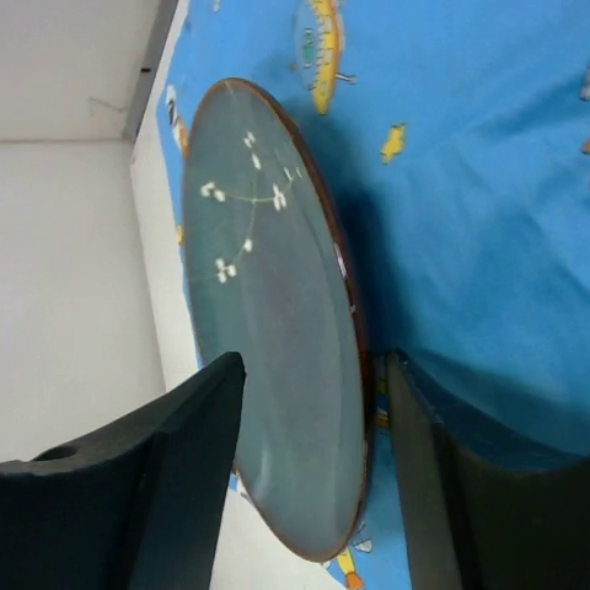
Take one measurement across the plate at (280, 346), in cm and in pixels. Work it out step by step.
True span: about 19.8 cm
Opposite edges: (233, 77), (321, 562)
Span in pixels = sqrt((321 - 233)^2 + (562 - 77)^2) = 493 px
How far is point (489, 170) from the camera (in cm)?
11.8
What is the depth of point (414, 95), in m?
0.138
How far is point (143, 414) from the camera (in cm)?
9.5
